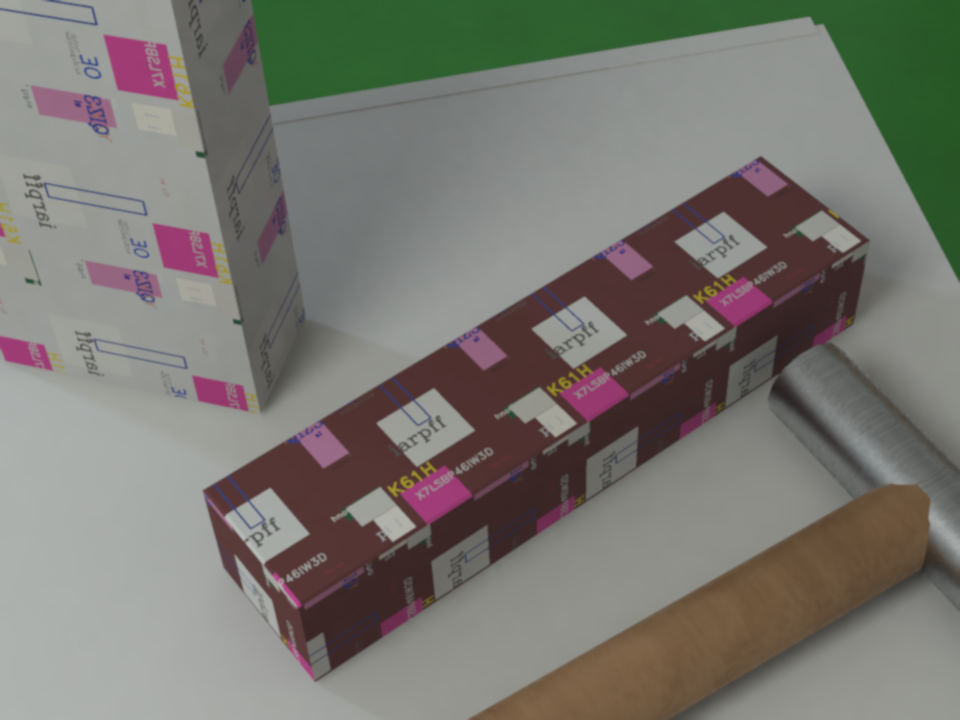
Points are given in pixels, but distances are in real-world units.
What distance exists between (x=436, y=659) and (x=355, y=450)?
0.198 ft

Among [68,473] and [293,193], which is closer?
[68,473]

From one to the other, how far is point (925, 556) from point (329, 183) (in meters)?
0.236

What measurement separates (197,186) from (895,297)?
22.5 cm

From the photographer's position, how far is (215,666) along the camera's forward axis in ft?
1.522

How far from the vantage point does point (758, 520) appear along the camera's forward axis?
488 millimetres

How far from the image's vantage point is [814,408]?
484 mm

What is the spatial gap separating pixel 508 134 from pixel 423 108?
0.033 metres

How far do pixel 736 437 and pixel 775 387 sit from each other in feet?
0.071

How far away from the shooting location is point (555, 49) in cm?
120.0

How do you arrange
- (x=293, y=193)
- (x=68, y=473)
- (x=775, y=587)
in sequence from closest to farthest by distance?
(x=775, y=587)
(x=68, y=473)
(x=293, y=193)

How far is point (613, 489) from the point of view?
496 millimetres

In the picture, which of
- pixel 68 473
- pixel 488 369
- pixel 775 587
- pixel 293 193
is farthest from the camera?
pixel 293 193

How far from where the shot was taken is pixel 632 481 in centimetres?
49.8

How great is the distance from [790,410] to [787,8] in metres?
0.785

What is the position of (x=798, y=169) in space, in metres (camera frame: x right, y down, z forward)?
(0.106, -0.064, 0.577)

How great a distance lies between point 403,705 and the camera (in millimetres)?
454

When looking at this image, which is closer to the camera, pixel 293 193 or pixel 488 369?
pixel 488 369

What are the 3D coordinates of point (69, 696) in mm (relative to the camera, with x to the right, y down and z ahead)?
(-109, 90, 460)

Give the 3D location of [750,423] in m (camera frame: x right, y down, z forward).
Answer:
(0.080, 0.019, 0.510)

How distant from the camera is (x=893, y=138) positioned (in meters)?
1.131

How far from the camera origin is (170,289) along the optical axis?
0.483 meters
